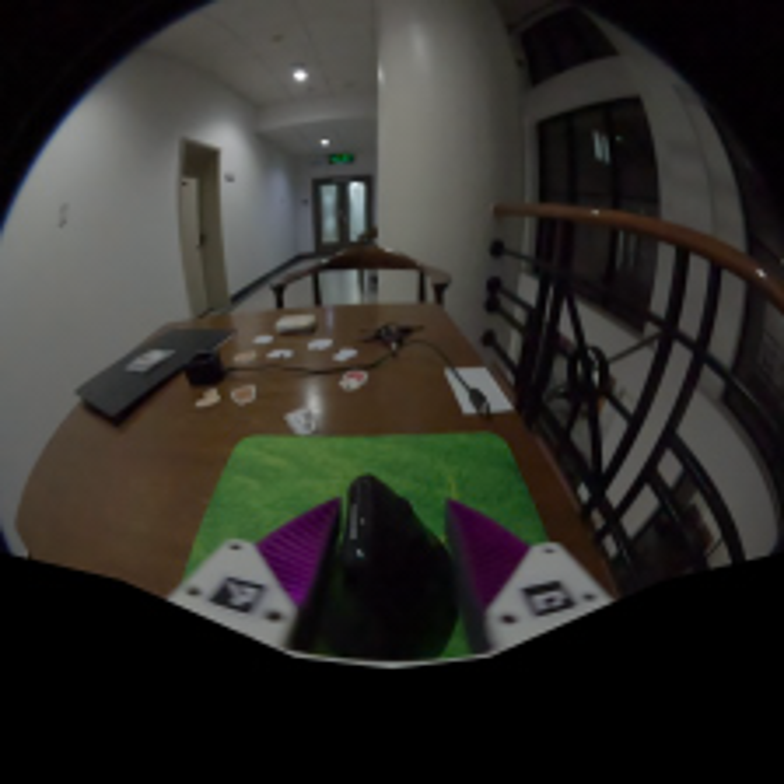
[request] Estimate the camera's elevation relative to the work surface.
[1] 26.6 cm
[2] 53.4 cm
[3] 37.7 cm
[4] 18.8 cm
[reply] 4
